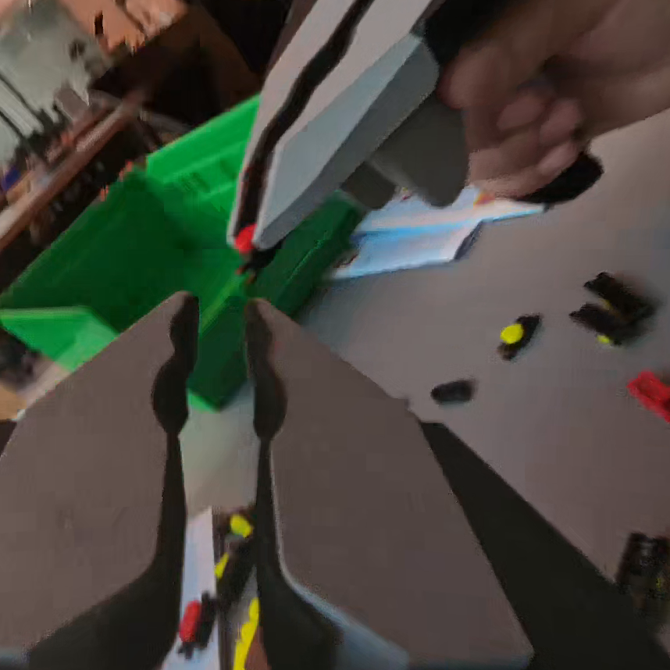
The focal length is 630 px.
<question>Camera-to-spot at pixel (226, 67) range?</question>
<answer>0.895 m</answer>
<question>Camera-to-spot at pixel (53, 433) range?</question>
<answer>0.085 m</answer>
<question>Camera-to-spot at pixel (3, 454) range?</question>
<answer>0.080 m</answer>
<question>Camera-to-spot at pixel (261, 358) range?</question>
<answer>0.110 m</answer>
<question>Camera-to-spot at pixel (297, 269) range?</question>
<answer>0.379 m</answer>
